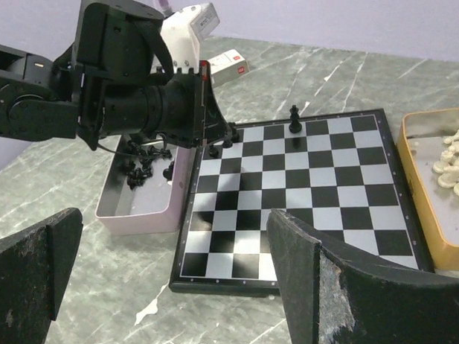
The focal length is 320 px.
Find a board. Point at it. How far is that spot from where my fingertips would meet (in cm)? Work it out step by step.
Where the fingertips would meet: pixel (173, 217), depth ≈ 14.9 cm
Board: pixel (321, 173), depth ≈ 43.2 cm
Ahead = object depth - fingertip depth = 43.2 - 14.9 = 28.3 cm
Right of the fingertips ≈ 18.7 cm
Down from the fingertips ≈ -2.4 cm
Straight-line distance = √(ahead² + right² + down²) = √(28.3² + 18.7² + (-2.4)²) = 34.0 cm
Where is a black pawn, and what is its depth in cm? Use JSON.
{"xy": [294, 126], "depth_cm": 48.9}
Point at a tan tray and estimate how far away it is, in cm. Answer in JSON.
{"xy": [457, 219], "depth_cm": 35.8}
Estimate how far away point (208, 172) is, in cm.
49.5
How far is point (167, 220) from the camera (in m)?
0.446
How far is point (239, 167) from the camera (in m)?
0.482
